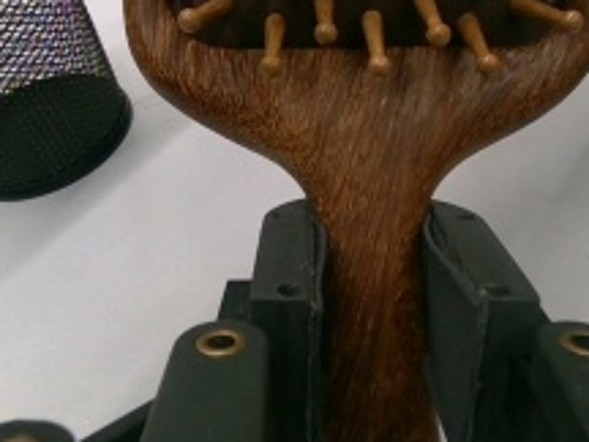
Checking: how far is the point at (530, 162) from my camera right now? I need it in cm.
21.6

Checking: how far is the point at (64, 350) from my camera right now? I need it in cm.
19.8

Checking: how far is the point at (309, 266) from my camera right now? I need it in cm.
7.8

